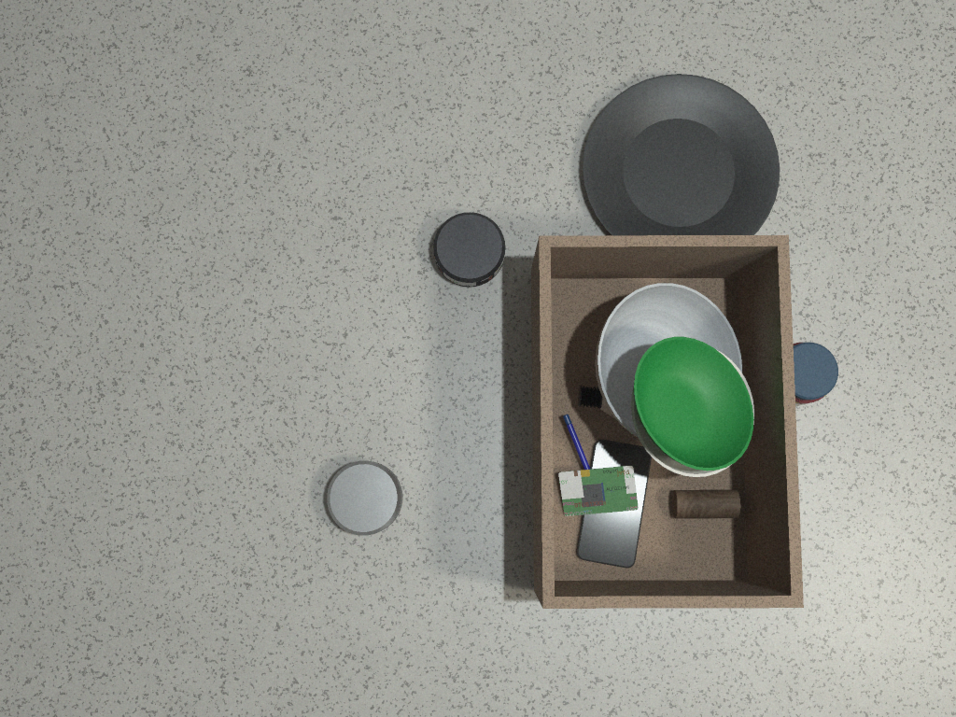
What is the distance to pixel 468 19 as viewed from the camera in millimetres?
1274

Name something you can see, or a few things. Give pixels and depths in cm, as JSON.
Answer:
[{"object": "can", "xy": [469, 249], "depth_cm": 120.3}]

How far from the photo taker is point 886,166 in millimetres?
1250

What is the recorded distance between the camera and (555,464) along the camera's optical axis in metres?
1.204

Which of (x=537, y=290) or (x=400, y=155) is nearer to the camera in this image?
(x=537, y=290)

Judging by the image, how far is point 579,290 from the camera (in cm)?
122.9

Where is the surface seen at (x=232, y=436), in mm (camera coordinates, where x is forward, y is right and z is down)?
(1212, -290, 92)

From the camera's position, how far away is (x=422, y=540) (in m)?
1.197

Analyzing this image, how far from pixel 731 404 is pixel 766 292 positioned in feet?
0.420

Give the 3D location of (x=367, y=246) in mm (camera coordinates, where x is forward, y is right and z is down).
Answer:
(1239, -134, -136)

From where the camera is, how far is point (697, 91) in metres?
1.246

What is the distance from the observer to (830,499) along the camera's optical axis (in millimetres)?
1202

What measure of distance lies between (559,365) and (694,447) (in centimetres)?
21.3

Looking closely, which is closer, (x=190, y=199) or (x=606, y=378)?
(x=606, y=378)

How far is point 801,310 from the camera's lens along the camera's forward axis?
122.9cm

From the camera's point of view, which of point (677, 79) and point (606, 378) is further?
point (677, 79)

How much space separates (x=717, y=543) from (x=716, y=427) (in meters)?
0.179

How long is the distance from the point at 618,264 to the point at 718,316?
0.413 feet
